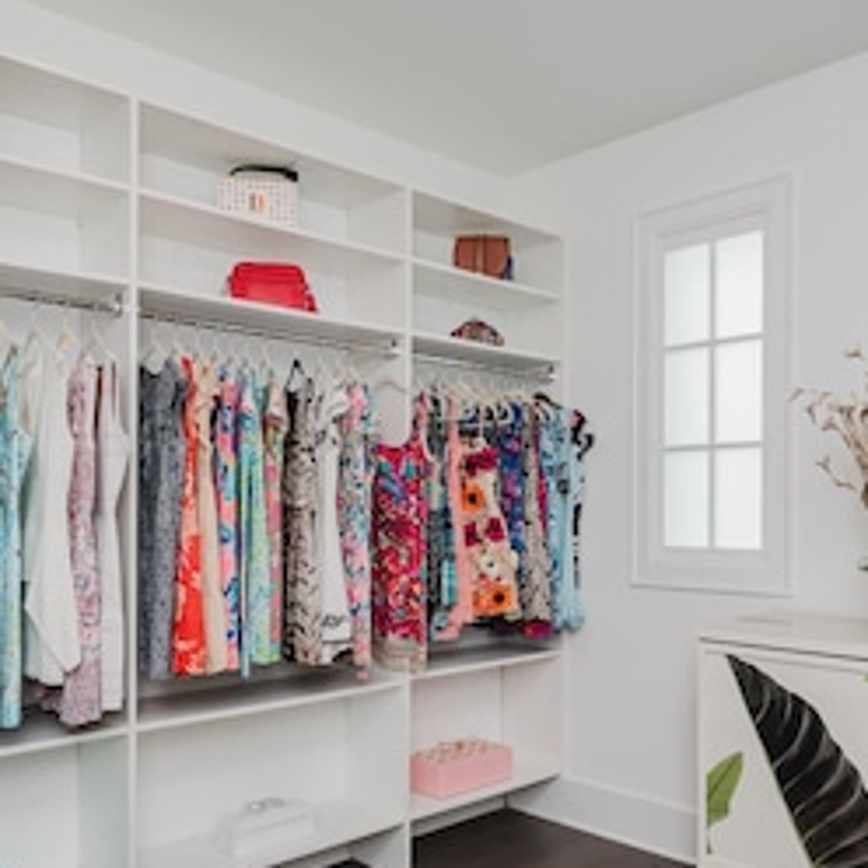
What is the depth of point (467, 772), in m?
3.44
